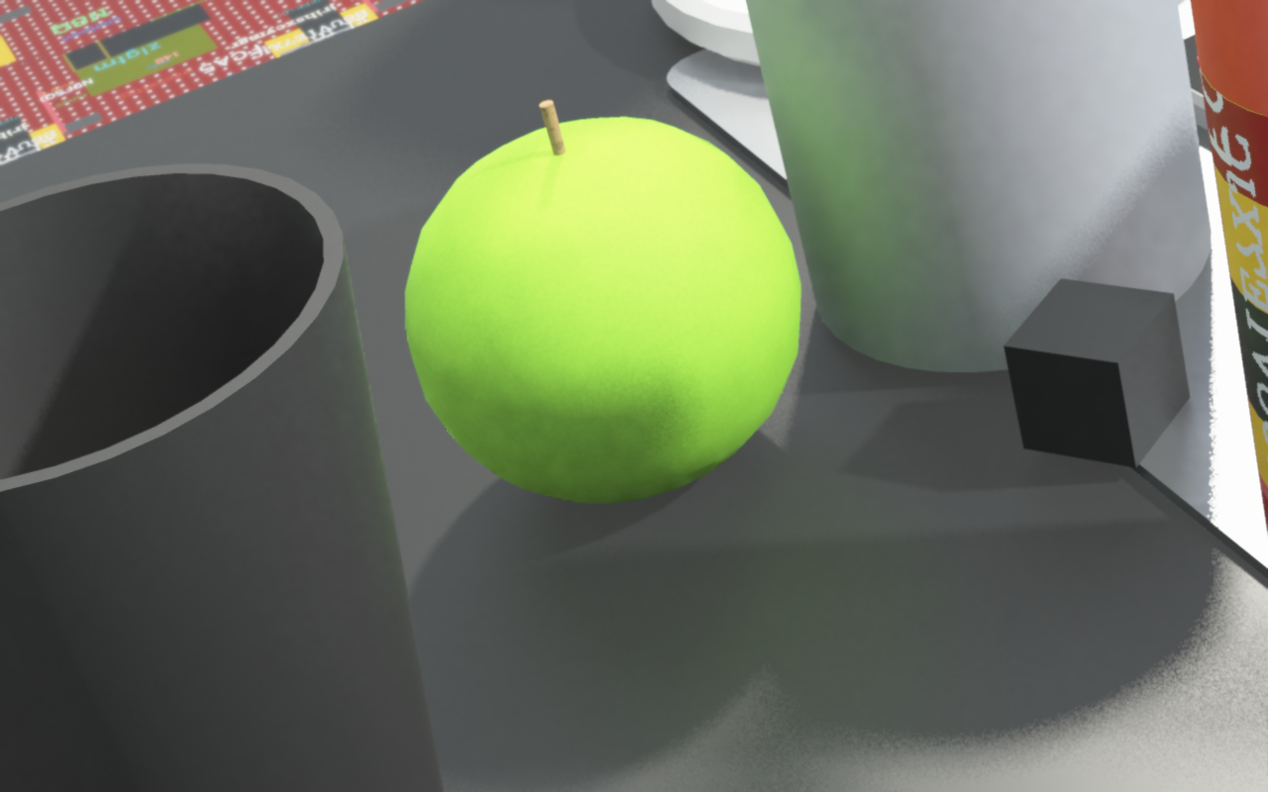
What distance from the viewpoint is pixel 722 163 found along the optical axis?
551mm

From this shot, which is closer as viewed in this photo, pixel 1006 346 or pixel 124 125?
pixel 1006 346

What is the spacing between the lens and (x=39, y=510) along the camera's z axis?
1.347 feet

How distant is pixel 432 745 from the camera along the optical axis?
49.0 centimetres

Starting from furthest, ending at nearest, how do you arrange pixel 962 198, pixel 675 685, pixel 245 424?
1. pixel 962 198
2. pixel 675 685
3. pixel 245 424

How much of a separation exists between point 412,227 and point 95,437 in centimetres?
19.5

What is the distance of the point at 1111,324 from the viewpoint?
1.758 ft

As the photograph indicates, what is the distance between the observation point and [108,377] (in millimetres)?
496

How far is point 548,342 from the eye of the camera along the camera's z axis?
0.529 m

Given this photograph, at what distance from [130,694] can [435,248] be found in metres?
0.138

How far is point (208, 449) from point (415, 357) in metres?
0.140

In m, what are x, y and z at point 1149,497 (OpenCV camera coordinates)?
(0.092, 0.018, 0.534)

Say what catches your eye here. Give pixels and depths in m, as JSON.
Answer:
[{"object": "block", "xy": [1098, 371], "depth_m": 0.529}]

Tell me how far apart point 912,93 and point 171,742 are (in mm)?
189

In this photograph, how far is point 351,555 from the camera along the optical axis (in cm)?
44.8

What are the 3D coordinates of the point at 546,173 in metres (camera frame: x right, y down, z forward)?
(-0.016, -0.040, 0.541)

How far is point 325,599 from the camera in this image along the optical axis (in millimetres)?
445

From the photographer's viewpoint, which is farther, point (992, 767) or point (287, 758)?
point (992, 767)
